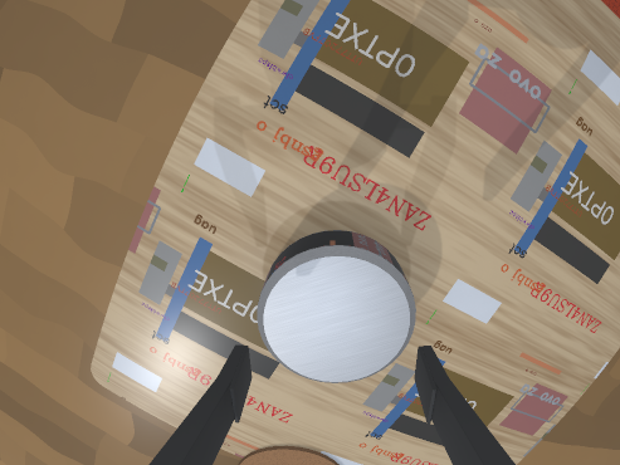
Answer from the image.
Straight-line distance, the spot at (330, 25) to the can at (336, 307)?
14.9 cm.
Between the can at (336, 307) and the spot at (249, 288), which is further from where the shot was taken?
The spot at (249, 288).
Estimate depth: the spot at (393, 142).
20.9 cm.
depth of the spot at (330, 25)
19.2 cm.
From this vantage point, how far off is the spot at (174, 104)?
20.8 cm.
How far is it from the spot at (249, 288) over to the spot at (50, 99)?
17.8 cm.
